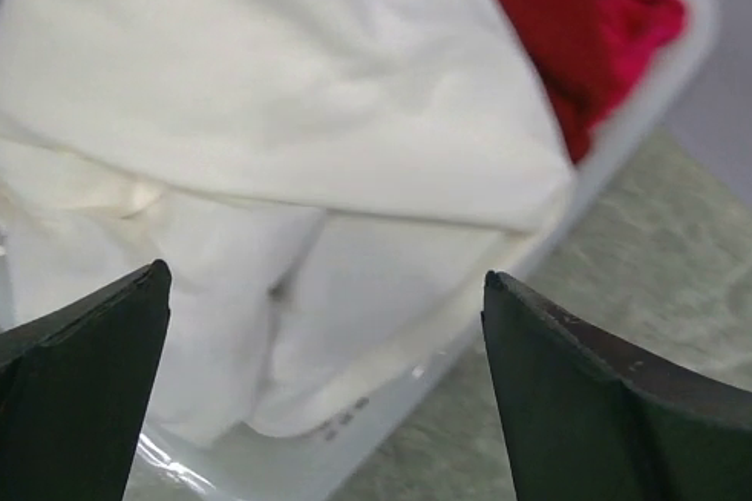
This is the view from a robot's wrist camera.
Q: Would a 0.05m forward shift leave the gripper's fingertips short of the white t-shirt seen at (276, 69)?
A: yes
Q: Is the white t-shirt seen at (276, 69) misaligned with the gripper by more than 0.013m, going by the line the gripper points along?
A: yes
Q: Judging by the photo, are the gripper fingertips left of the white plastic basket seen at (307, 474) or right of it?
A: right
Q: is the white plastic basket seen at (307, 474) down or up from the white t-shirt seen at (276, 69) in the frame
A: down
